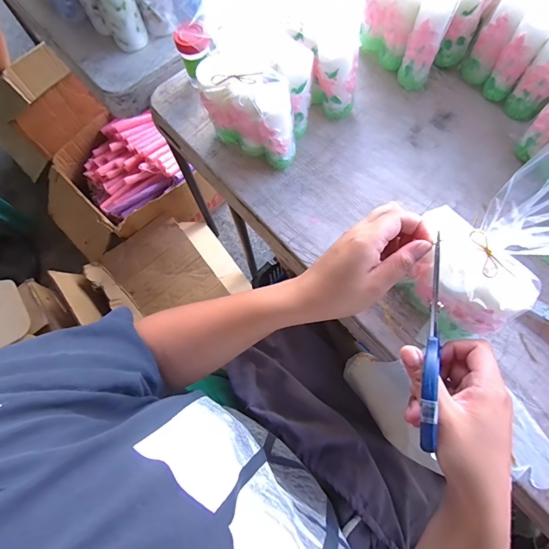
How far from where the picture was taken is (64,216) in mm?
1018

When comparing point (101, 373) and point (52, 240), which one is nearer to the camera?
point (101, 373)

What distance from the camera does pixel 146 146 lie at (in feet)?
3.389

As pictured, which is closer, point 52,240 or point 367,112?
point 367,112

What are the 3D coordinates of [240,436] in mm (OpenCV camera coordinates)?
(-29, 135, 291)

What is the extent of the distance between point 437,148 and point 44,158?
42.32 inches

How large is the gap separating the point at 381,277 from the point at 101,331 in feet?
0.812

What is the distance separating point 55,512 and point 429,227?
0.300 meters

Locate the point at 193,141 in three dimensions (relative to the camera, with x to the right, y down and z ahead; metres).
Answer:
(-0.110, -0.180, 0.474)

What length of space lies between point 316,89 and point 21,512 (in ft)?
1.629

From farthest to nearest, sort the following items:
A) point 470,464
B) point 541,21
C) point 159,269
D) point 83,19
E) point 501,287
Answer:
1. point 159,269
2. point 83,19
3. point 541,21
4. point 501,287
5. point 470,464

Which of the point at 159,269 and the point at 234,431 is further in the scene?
the point at 159,269

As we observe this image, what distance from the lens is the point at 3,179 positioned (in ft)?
4.247

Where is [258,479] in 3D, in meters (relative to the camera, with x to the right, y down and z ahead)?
(-0.013, 0.160, 0.271)

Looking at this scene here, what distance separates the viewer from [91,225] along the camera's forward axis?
970 millimetres

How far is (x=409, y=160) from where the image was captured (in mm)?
459

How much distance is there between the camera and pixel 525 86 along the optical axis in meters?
0.436

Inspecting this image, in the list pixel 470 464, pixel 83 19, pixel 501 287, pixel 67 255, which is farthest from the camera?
pixel 67 255

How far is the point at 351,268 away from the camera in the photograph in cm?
28.1

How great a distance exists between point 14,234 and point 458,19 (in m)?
1.365

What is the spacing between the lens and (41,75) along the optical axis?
1.245m

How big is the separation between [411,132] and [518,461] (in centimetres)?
40.4

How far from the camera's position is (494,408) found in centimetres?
25.2
